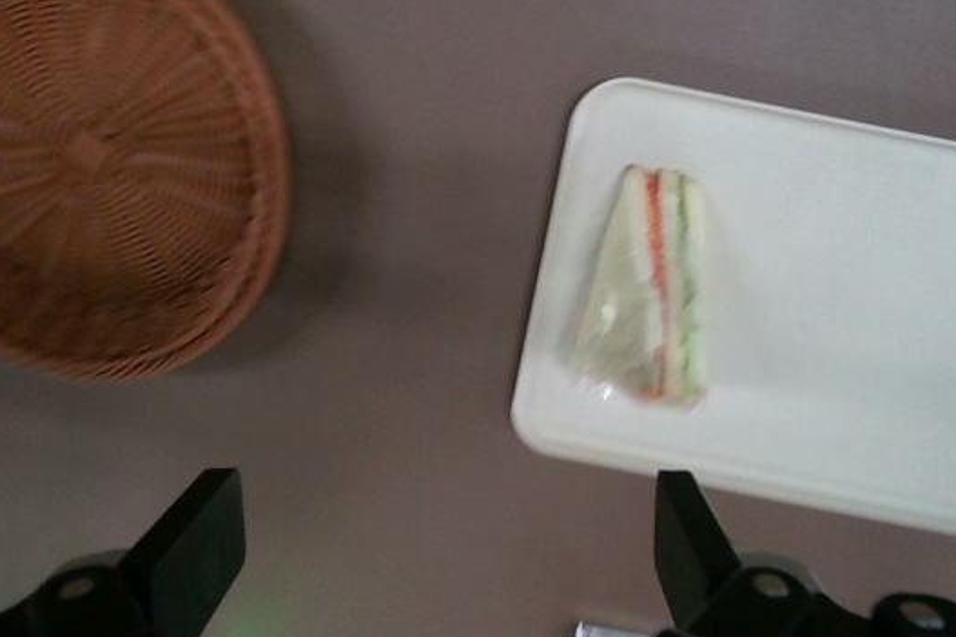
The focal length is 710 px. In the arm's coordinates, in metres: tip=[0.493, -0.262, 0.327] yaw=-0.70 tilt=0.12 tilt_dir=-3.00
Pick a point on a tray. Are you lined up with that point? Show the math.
Tray: at (886, 316)
Going straight down, the gripper lands at: (524, 211)
Error right in the picture ≈ 0.240 m
Error up in the picture ≈ -0.071 m
Picture right, in the arm's axes = (cos(yaw), sin(yaw)) = (cos(-0.70), sin(-0.70)) = (0.765, -0.644)
Picture up, in the arm's axes = (-sin(yaw), cos(yaw)) = (0.644, 0.765)
Move = error right · picture right + error up · picture up = 0.240 · (0.765, -0.644) + (-0.071) · (0.644, 0.765) = (0.138, -0.209) m
Target = tip + move = (0.493, -0.262) + (0.138, -0.209) = (0.631, -0.471) m
Distance to move = √(0.138² + (-0.209)²) = 0.250 m
Lined up (within 0.02 m)? 0.250 ≥ 0.02, so no
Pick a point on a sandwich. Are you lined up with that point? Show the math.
Sandwich: at (653, 289)
Going straight down, the gripper lands at: (524, 211)
Error right in the picture ≈ 0.085 m
Error up in the picture ≈ -0.049 m
Picture right, in the arm's axes = (cos(yaw), sin(yaw)) = (cos(-0.70), sin(-0.70)) = (0.765, -0.644)
Picture up, in the arm's axes = (-sin(yaw), cos(yaw)) = (0.644, 0.765)
Move = error right · picture right + error up · picture up = 0.085 · (0.765, -0.644) + (-0.049) · (0.644, 0.765) = (0.033, -0.092) m
Target = tip + move = (0.493, -0.262) + (0.033, -0.092) = (0.526, -0.354) m
Distance to move = √(0.033² + (-0.092)²) = 0.098 m
Lined up (within 0.02 m)? 0.098 ≥ 0.02, so no
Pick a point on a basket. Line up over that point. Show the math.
Basket: at (77, 142)
Going straight down, the gripper lands at: (524, 211)
Error right in the picture ≈ -0.295 m
Error up in the picture ≈ 0.049 m
Picture right, in the arm's axes = (cos(yaw), sin(yaw)) = (cos(-0.70), sin(-0.70)) = (0.765, -0.644)
Picture up, in the arm's axes = (-sin(yaw), cos(yaw)) = (0.644, 0.765)
Move = error right · picture right + error up · picture up = -0.295 · (0.765, -0.644) + 0.049 · (0.644, 0.765) = (-0.194, 0.227) m
Target = tip + move = (0.493, -0.262) + (-0.194, 0.227) = (0.299, -0.035) m
Distance to move = √((-0.194)² + 0.227²) = 0.299 m
Already lined up (within 0.02 m)? 0.299 ≥ 0.02, so no
